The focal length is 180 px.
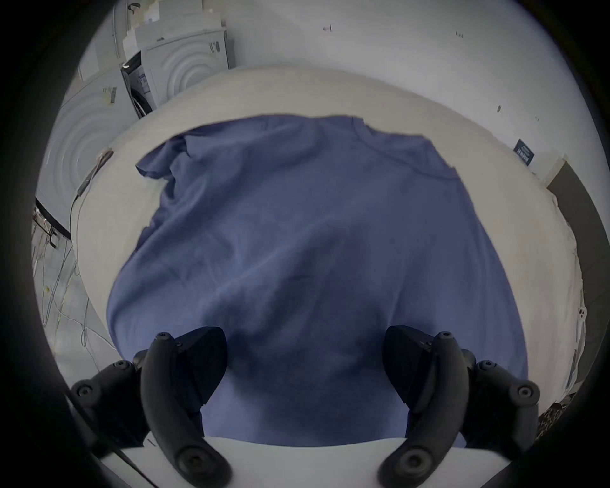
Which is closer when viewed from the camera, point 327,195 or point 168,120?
point 327,195

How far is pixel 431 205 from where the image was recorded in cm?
15.4

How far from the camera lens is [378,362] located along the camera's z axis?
98mm

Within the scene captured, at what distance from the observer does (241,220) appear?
138 mm

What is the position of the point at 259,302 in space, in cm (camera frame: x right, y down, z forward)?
(-3.0, 3.7, 10.9)

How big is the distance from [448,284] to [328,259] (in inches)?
4.21

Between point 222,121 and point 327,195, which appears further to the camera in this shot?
point 222,121

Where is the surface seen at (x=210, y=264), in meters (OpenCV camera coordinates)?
(-0.071, 0.015, 0.122)

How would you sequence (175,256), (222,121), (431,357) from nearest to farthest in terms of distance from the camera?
(431,357), (175,256), (222,121)

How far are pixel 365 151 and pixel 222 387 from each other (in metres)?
0.258

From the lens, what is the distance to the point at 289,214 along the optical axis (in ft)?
0.462

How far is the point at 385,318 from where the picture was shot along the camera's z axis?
0.366 feet

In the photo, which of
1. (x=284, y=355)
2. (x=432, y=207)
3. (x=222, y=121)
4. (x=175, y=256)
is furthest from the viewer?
(x=222, y=121)

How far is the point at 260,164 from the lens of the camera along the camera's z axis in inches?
6.21

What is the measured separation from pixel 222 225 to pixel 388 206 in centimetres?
14.3

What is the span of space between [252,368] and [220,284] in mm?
61

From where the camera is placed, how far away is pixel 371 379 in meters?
0.092

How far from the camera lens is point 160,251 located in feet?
0.391

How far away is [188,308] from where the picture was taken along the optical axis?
0.108 meters

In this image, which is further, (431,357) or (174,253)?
(174,253)

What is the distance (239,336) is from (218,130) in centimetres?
24.7

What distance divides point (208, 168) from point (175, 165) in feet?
0.163

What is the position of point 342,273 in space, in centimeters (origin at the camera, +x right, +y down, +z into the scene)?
(2.6, 2.0, 12.3)
